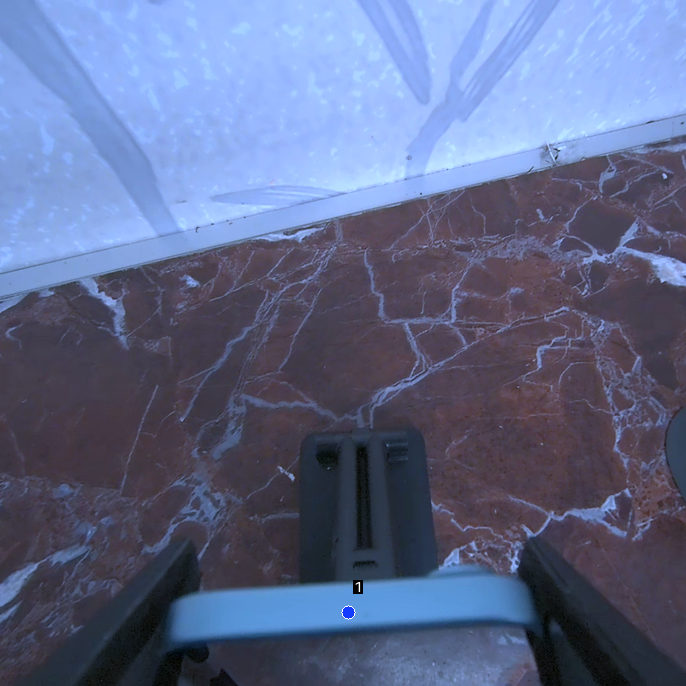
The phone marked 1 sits 30 millimeters from the gripper's fingertips.
